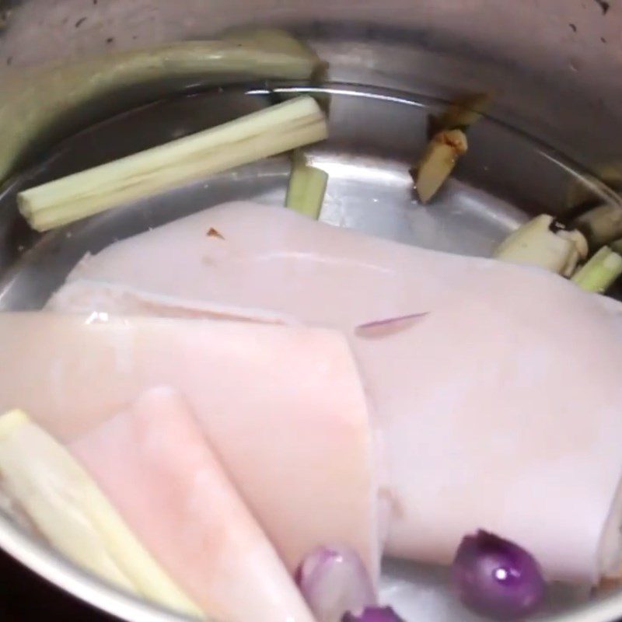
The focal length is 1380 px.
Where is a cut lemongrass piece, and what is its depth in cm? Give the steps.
Position in the image: (173, 163)
Endpoints: (22, 212), (323, 114)
Size in the image = √((323 - 22)² + (212 - 114)²) = 317 px
Actual size ≈ 10.0 cm
Depth = focal length · actual size / size in the image = 1380 · 10.0 / 317 = 43.5 cm
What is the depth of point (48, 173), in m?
0.454
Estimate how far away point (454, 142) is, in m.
0.467
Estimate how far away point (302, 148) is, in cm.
46.2
